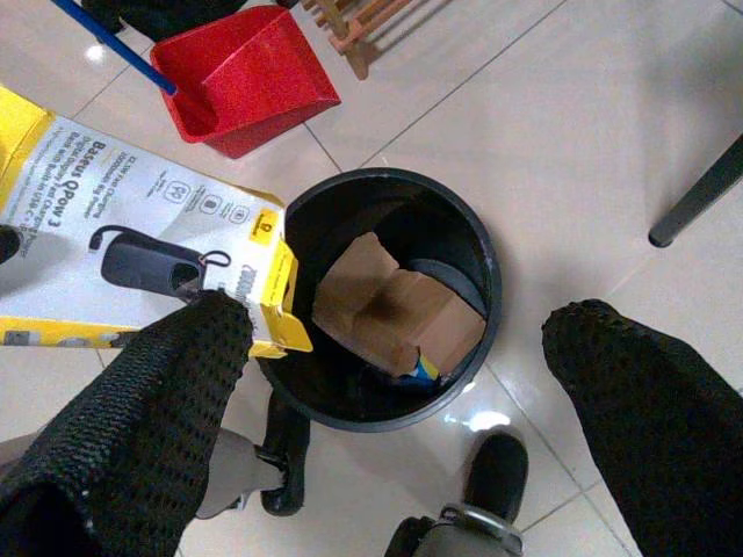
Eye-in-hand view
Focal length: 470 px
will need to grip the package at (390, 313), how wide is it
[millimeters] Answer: ~134 mm
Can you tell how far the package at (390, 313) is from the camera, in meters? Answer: ~0.609 m
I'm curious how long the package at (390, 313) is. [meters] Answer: ~0.204 m
